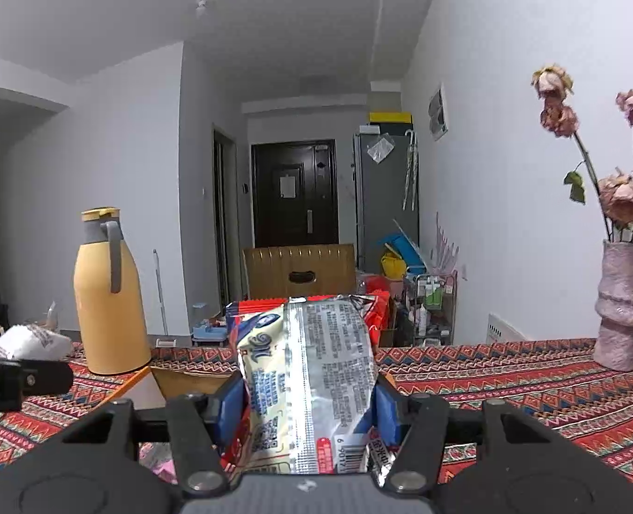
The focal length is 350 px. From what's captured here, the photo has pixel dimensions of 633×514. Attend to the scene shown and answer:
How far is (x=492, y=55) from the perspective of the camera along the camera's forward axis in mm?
1173

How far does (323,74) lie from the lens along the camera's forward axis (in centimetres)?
362.1

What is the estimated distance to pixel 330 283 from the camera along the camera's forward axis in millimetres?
1211

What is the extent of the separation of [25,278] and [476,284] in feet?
13.78

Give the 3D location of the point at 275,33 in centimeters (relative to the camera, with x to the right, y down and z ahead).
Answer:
(-34.5, -201.8, 261.0)

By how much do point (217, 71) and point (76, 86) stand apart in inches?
61.07

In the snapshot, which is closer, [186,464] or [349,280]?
[186,464]

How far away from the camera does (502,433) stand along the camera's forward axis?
65mm

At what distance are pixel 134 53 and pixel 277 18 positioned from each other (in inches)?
53.14

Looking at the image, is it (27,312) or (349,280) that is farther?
(27,312)

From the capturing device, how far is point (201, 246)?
313.4 cm

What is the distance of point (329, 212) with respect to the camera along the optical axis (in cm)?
483.9

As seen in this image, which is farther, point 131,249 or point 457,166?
point 131,249

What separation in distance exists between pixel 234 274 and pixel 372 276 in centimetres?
225.1

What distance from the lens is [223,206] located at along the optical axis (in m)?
3.87

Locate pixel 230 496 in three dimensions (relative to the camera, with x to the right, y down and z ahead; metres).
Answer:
(-0.015, 0.040, 0.047)

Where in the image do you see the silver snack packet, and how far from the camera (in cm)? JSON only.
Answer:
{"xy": [312, 381], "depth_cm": 12.2}

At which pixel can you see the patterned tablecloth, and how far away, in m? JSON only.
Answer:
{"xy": [516, 381], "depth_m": 0.472}

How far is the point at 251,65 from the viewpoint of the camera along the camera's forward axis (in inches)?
129.43
